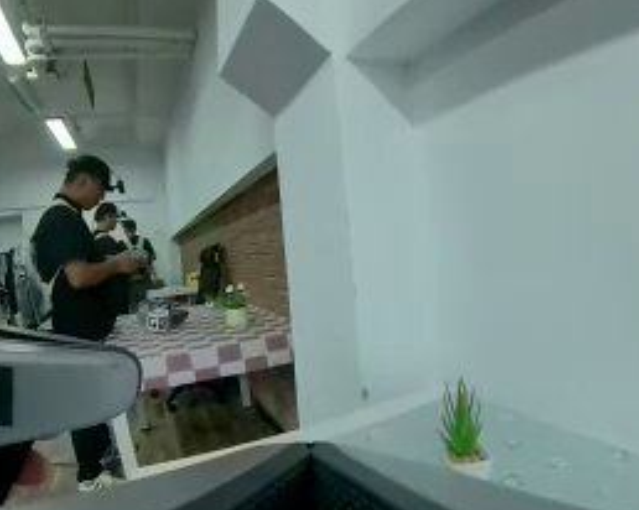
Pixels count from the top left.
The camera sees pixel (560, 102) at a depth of 20.1 inches.
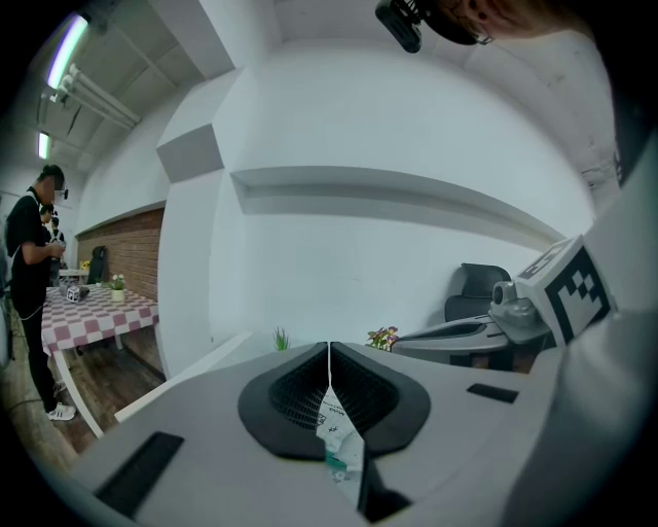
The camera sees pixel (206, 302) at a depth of 20.9 inches.
